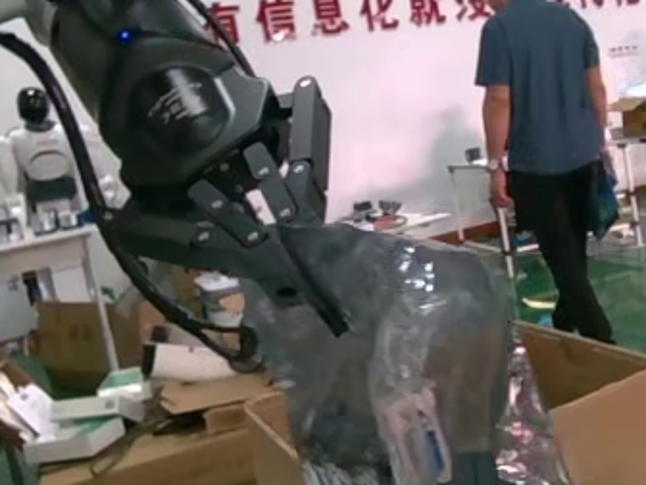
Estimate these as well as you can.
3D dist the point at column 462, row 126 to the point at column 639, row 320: 7.9ft
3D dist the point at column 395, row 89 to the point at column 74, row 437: 12.4ft
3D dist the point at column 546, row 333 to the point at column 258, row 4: 14.7ft
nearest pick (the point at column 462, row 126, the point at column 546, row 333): the point at column 546, row 333
